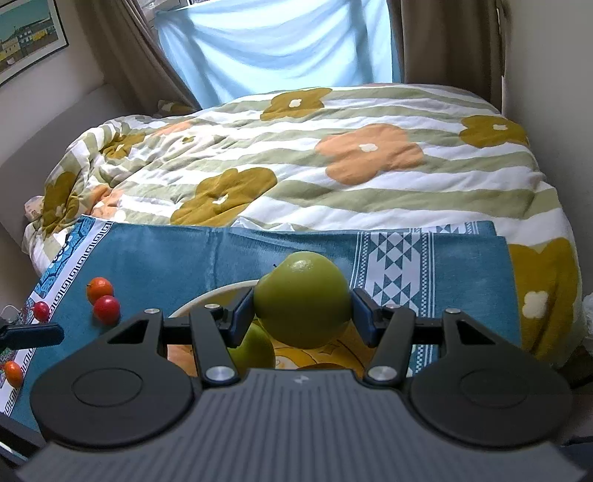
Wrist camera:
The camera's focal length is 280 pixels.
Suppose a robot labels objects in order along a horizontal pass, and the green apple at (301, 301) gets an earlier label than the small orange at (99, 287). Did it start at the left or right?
Right
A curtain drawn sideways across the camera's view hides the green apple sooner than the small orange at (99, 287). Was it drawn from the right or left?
Right
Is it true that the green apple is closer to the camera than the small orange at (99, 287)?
Yes
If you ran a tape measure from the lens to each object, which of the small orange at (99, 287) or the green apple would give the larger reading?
The small orange
